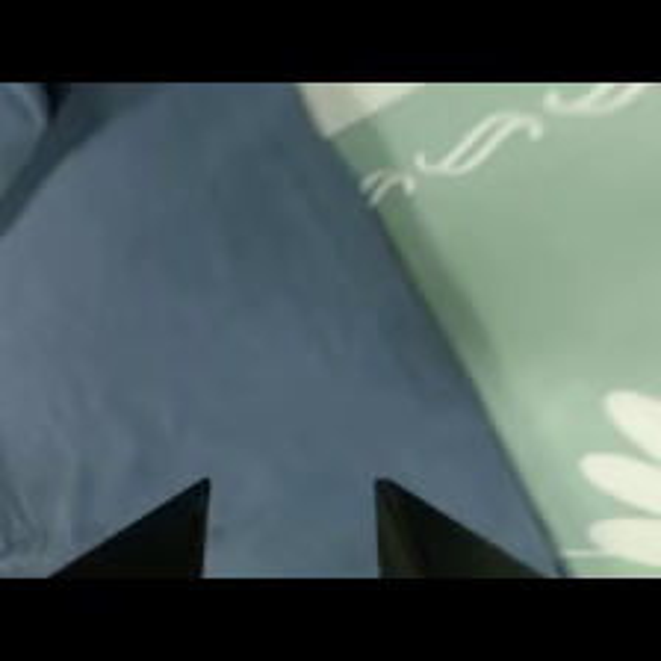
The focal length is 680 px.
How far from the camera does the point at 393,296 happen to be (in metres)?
0.208

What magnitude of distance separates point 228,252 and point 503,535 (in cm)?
13.4

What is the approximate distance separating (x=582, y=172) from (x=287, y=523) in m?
0.178

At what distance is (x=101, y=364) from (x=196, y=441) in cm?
6.1

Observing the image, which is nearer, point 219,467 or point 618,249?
point 618,249

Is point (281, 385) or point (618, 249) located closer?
point (618, 249)

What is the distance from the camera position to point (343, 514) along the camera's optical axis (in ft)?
0.850

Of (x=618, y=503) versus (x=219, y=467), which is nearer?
(x=618, y=503)

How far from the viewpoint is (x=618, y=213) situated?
0.161 meters

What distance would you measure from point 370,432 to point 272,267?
66 mm

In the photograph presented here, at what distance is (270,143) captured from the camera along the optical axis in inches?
8.34

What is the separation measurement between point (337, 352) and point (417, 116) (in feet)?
0.266

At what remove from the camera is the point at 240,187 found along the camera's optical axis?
226mm

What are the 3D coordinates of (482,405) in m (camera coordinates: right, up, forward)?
(0.059, -0.012, 0.204)

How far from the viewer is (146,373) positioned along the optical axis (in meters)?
0.300

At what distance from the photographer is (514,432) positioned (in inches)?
7.93

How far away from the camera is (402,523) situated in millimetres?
165

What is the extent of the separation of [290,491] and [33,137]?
180mm

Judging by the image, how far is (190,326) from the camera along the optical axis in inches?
10.61

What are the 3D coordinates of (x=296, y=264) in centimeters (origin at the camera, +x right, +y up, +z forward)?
(0.3, 3.4, 22.5)

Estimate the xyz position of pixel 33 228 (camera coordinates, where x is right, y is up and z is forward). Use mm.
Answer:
(-115, 63, 307)
